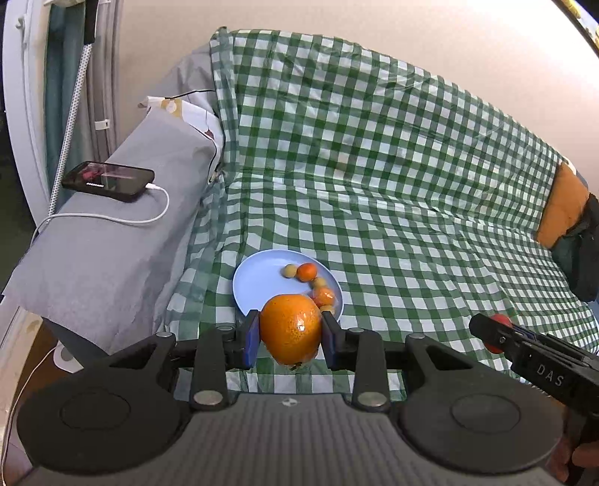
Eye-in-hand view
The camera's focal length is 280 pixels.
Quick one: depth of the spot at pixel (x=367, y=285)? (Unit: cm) 56.3 cm
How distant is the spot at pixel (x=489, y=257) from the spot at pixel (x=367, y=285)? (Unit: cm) 53.0 cm
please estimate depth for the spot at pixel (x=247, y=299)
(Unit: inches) 18.2 in
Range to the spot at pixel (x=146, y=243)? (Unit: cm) 35.1 cm
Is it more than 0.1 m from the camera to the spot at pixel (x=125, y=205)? yes
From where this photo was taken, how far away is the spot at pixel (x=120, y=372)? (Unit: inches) 2.4 in
